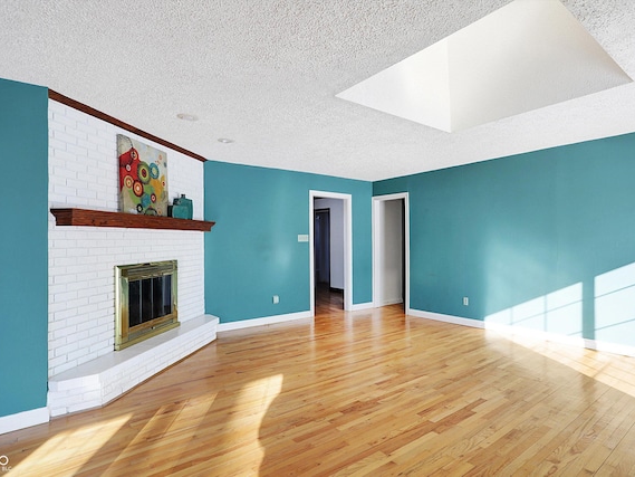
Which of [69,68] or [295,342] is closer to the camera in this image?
[69,68]

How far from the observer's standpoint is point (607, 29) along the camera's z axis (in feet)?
6.20

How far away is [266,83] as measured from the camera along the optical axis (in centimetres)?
263

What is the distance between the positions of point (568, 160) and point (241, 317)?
192 inches

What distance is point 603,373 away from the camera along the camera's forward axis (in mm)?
3339

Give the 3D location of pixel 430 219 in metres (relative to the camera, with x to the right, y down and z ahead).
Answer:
(1.91, -0.32, 5.95)

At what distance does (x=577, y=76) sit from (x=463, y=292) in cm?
342

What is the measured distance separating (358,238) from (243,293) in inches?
96.2

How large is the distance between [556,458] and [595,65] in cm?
279

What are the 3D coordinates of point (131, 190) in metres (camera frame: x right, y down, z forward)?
(-1.86, -0.48, 3.68)

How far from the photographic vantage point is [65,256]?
117 inches

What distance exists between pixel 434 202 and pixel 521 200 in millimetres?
1394

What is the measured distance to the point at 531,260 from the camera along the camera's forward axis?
4.64 meters

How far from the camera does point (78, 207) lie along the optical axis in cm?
312

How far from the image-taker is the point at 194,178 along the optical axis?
4911mm

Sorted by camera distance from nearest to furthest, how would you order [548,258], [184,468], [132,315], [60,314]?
[184,468] < [60,314] < [132,315] < [548,258]

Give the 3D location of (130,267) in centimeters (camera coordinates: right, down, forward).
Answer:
(-186, 29, 365)

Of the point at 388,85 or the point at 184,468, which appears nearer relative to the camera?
the point at 184,468

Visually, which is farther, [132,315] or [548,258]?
[548,258]

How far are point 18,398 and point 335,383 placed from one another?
7.71ft

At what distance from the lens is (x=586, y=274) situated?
163 inches

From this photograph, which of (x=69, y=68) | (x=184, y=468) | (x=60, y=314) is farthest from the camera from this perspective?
(x=60, y=314)

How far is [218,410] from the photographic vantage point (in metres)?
2.77
